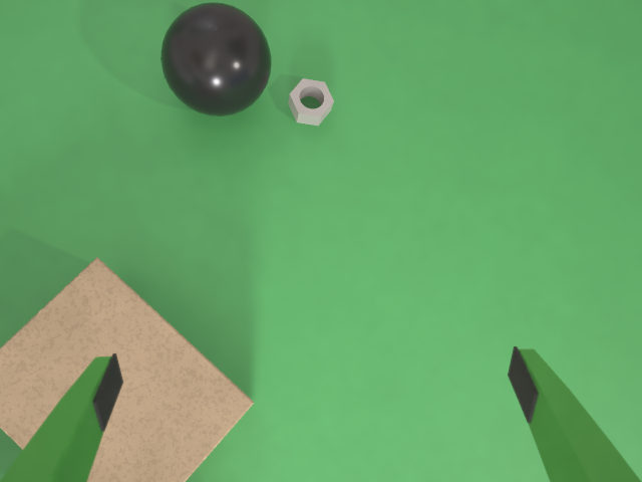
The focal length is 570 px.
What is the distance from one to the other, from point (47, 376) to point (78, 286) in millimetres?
46

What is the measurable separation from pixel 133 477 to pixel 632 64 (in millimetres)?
439

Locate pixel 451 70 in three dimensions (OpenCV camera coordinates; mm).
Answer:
(94, -122, 413)

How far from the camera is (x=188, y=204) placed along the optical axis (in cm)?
36.2

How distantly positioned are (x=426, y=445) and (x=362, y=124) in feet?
0.693

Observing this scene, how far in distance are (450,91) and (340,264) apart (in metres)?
0.151

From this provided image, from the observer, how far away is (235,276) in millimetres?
355

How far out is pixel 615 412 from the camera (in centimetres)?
36.5

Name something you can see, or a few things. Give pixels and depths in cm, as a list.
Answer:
- ball [216,59]: 32.1 cm
- nut [313,91]: 38.6 cm
- box [154,394]: 28.6 cm

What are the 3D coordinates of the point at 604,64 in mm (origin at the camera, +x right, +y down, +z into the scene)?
(213, -132, 432)

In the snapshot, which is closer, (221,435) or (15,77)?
(221,435)

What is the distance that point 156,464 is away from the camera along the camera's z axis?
278 mm

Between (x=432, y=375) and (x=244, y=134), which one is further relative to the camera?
(x=244, y=134)

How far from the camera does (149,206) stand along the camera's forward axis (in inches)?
14.13

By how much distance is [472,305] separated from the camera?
1.215ft

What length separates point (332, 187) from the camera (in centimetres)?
37.8

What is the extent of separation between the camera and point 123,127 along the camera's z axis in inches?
14.55
